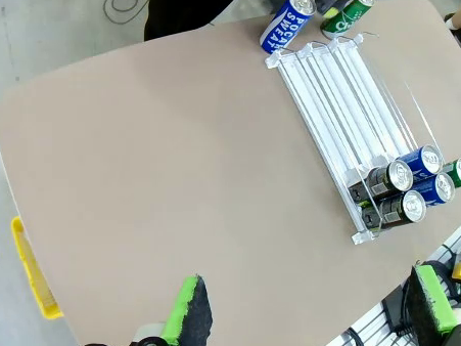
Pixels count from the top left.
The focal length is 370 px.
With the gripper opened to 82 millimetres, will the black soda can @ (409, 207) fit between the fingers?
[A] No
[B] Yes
[B] Yes
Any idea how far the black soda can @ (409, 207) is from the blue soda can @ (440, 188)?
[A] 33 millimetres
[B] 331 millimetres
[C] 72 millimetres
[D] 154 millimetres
[C] 72 millimetres
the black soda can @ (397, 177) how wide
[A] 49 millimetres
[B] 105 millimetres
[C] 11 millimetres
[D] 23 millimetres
[A] 49 millimetres
